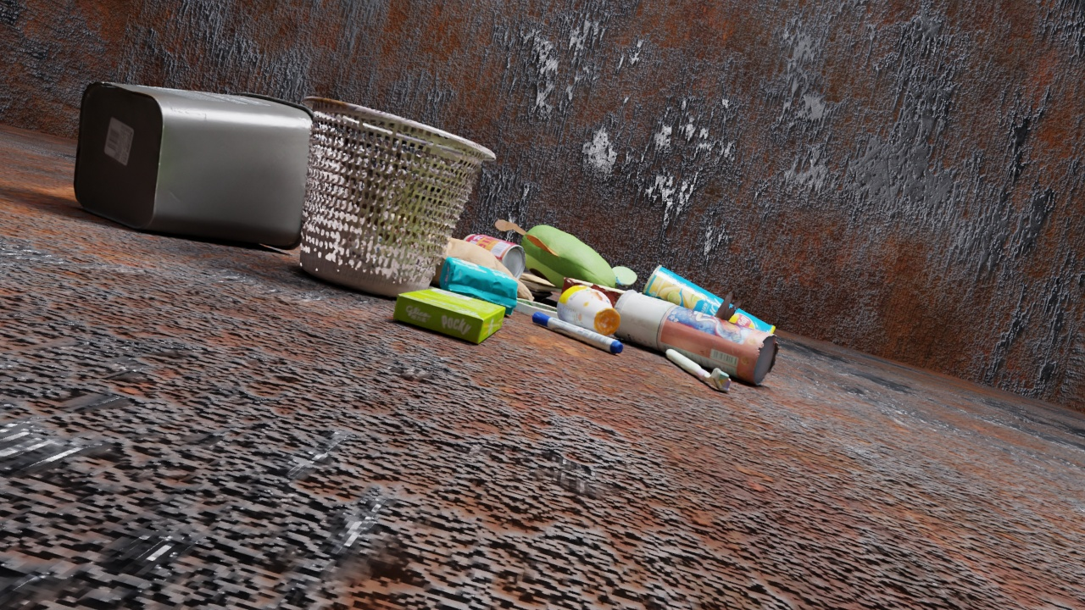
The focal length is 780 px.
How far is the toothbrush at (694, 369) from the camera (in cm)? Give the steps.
Edge pixels: (667, 349), (729, 388)
Physical size parallel to the image plane ≈ 8.8 cm
Size in the image = √((729 - 667)² + (388 - 349)²) = 73 px
Depth = focal length · physical size / size in the image = 780 · 8.8 / 73 = 94.0 cm
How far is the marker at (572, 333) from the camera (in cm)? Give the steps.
Edge pixels: (532, 315), (622, 349)
Physical size parallel to the image plane ≈ 11.9 cm
Size in the image = √((622 - 532)² + (349 - 315)²) = 96 px
Depth = focal length · physical size / size in the image = 780 · 11.9 / 96 = 96.7 cm
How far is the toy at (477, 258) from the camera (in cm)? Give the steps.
Edge pixels: (433, 277), (533, 296)
Physical size parallel to the image plane ≈ 15.3 cm
Size in the image = √((533 - 433)² + (296 - 277)²) = 102 px
Depth = focal length · physical size / size in the image = 780 · 15.3 / 102 = 117.0 cm
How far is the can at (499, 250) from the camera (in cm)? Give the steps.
Edge pixels: (467, 235), (521, 275)
Physical size parallel to the image plane ≈ 10.8 cm
Size in the image = √((521 - 467)² + (275 - 235)²) = 67 px
Depth = focal length · physical size / size in the image = 780 · 10.8 / 67 = 125.7 cm
